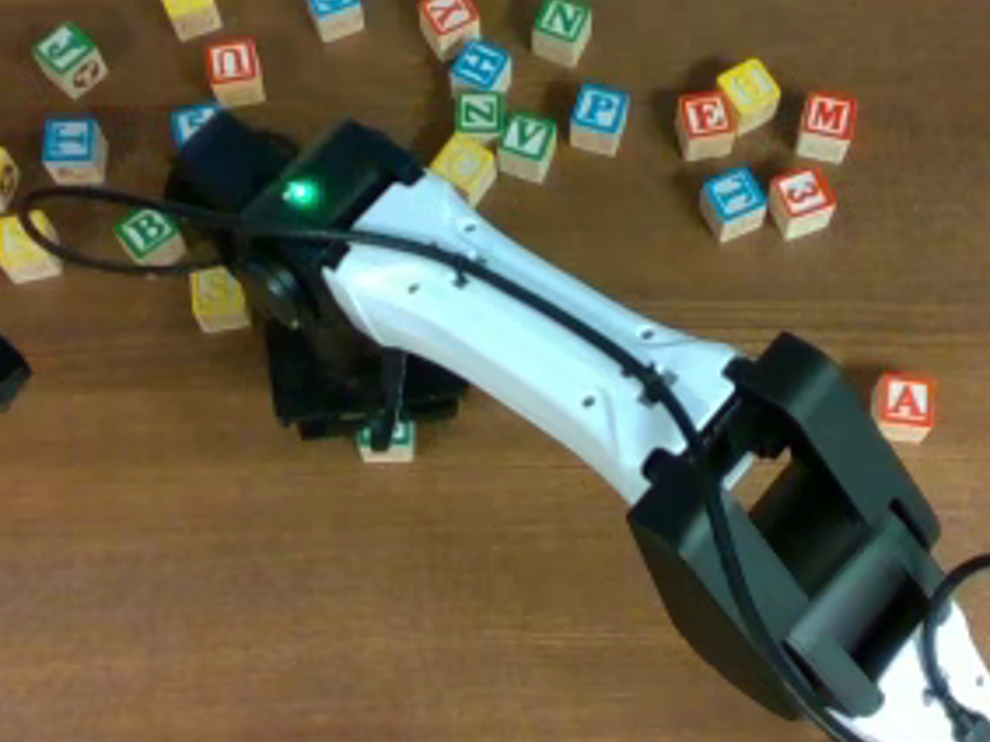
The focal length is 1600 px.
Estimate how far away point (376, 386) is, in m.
0.805
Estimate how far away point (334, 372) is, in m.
0.793
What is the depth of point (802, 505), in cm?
59.1
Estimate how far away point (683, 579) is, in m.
0.546
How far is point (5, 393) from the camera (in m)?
0.714
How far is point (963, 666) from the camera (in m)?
0.612
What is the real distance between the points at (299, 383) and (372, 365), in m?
0.062
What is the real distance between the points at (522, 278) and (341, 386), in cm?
22.4
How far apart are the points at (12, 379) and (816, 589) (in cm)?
36.6
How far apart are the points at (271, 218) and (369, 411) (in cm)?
18.8
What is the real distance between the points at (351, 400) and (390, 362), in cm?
4.7
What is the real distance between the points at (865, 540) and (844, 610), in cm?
2.6
